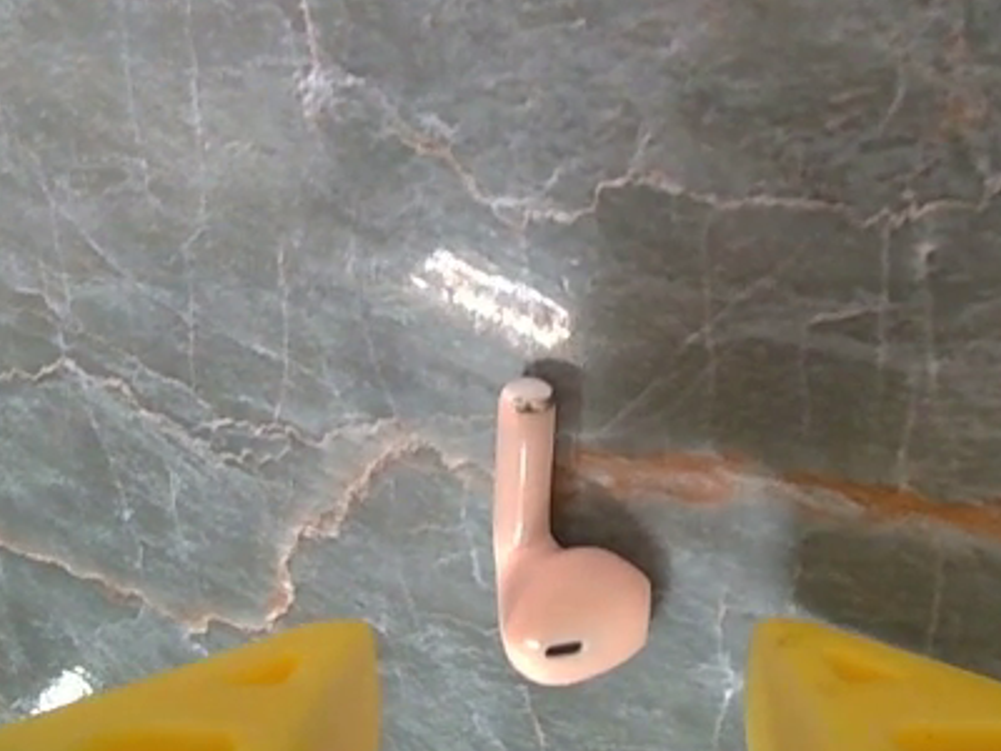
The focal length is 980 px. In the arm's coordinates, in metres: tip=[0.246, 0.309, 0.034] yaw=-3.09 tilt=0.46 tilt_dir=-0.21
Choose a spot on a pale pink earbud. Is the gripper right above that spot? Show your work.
Pale pink earbud: pixel (574, 604)
Going straight down, the gripper lands at: (600, 607)
Error right in the picture ≈ -0.003 m
Error up in the picture ≈ 0.000 m
Picture right, in the arm's axes = (cos(yaw), sin(yaw)) = (cos(-3.09), sin(-3.09)) = (-0.999, -0.052)
Picture up, in the arm's axes = (-sin(yaw), cos(yaw)) = (0.052, -0.999)
Move = error right × picture right + error up × picture up = -0.003 × (-0.999, -0.052) + 0.000 × (0.052, -0.999) = (0.003, 0.000) m
New position = tip + move = (0.246, 0.309) + (0.003, 0.000) = (0.249, 0.309) m
Length of the move = √(0.003² + 0.000²) = 0.003 m
Lined up (within 0.02 m)? 0.003 < 0.02, so yes
